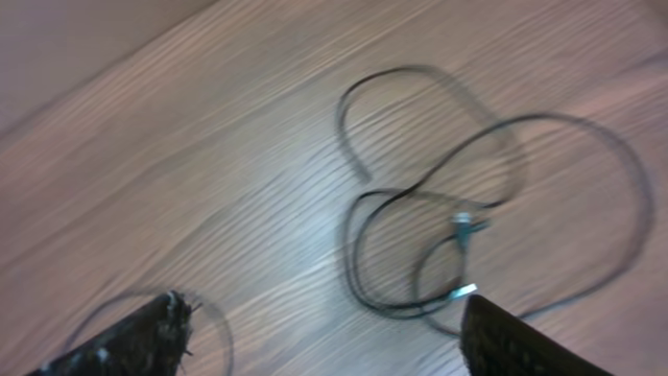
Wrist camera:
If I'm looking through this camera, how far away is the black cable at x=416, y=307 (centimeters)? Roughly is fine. The black cable at x=416, y=307 sits about 41 centimetres away.
